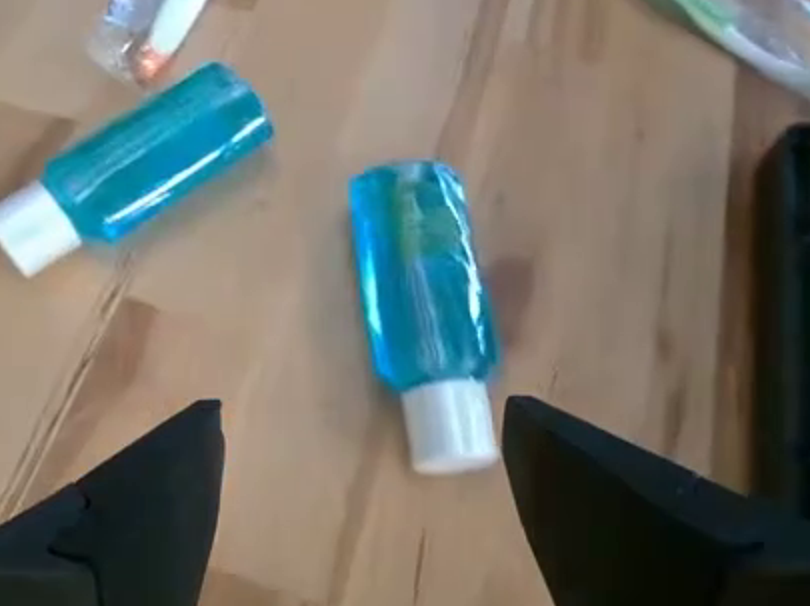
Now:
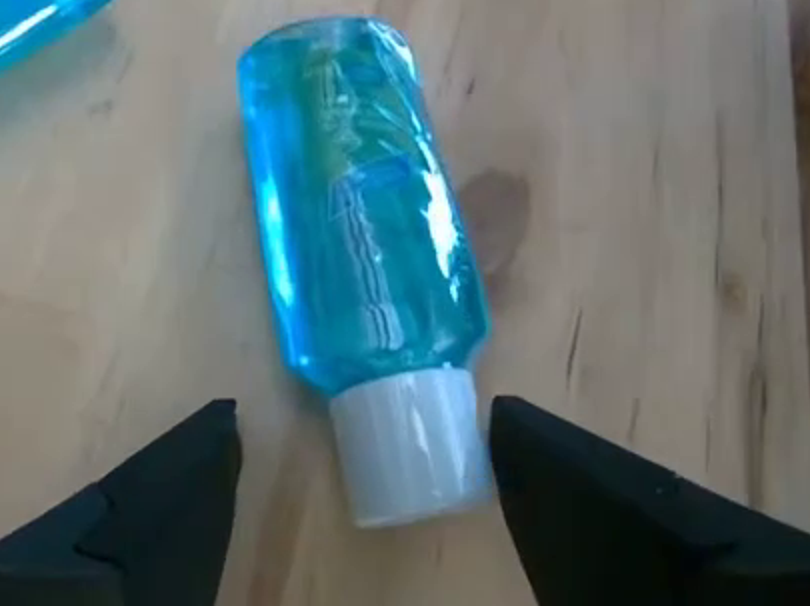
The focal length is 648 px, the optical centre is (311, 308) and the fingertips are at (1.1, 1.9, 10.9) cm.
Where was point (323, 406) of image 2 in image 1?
[397, 397]
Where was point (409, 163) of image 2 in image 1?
[455, 256]
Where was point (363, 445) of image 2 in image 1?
[419, 421]
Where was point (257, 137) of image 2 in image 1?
[361, 231]
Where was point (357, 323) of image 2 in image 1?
[419, 349]
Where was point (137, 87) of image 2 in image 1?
[282, 191]
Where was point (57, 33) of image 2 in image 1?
[235, 157]
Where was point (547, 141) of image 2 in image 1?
[548, 240]
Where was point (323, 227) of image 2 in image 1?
[401, 292]
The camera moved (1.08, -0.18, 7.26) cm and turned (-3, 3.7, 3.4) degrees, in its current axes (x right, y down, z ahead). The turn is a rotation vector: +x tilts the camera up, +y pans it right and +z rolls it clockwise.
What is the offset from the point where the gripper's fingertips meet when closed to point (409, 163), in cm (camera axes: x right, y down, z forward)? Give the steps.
In image 1: (455, 256)
Lens distortion: small
Without the rotation = (455, 256) rotated by (3, -3.7, -3.4) degrees = (408, 215)
Parallax in y = 215 - 163 = 52 px
Pixels from centre = 215 - 308 = -93 px
Depth = (focal length * move down - pixels from centre * move ahead) / parallax = (648 * (-0.18) - (-93) * 7.26) / 52 = (-116.64 - (-675.18)) / 52 = 558.54 / 52 = 10.7 cm
Right of the camera = (x - centre x) * depth / focal length = (409 - 311) * 10.7 / 648 = 1.6 cm
Down from the camera = (y - centre y) * depth / focal length = (163 - 308) * 10.7 / 648 = -2.4 cm
Offset = (right, down, depth) - fingertips = (1.6, -2.4, 10.7) - (1.1, 1.9, 10.9) = (0.5, -4.3, -0.2) cm
Between the fingers? no
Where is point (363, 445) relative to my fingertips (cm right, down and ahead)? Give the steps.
In image 1: (419, 421)
Lens distortion: small
Without the rotation = (419, 421) rotated by (3, -3.7, -3.4) degrees = (381, 380)
Parallax in y = 380 - 445 = -65 px
Pixels from centre = 380 - 308 = 72 px
Depth = (focal length * move down - pixels from centre * move ahead) / parallax = (648 * (-0.18) - 72 * 7.26) / (-65) = (-116.64 - 522.72) / (-65) = -639.36 / (-65) = 9.8 cm
Right of the camera = (x - centre x) * depth / focal length = (363 - 311) * 9.8 / 648 = 0.8 cm
Down from the camera = (y - centre y) * depth / focal length = (445 - 308) * 9.8 / 648 = 2.1 cm
Offset = (right, down, depth) - fingertips = (0.8, 2.1, 9.8) - (1.1, 1.9, 10.9) = (-0.3, 0.2, -1.1) cm
Between the fingers? yes
